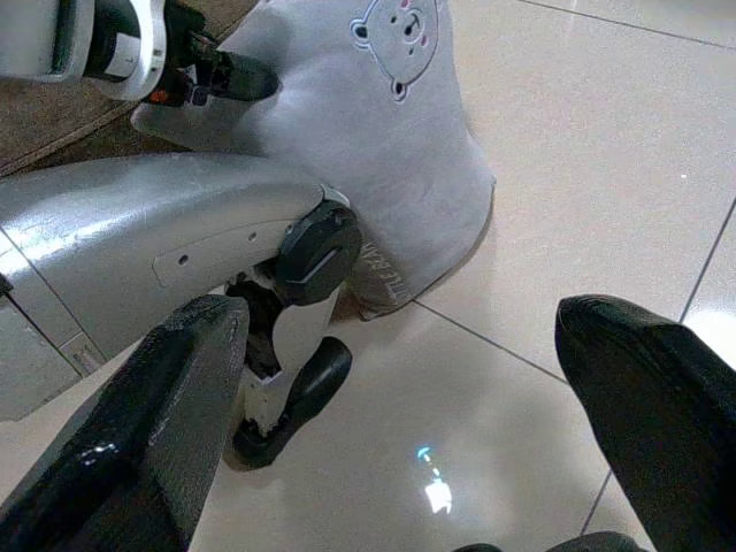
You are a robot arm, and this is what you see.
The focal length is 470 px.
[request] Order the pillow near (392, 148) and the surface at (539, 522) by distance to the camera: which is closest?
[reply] Pretty sure it's the pillow near (392, 148).
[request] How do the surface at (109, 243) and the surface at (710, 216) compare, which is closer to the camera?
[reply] Should be the surface at (109, 243).
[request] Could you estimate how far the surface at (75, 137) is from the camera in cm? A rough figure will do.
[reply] Somewhere near 34cm.
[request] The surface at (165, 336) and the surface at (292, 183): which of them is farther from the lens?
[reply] The surface at (292, 183).
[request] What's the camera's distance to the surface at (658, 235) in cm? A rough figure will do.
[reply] Roughly 60cm from the viewpoint.
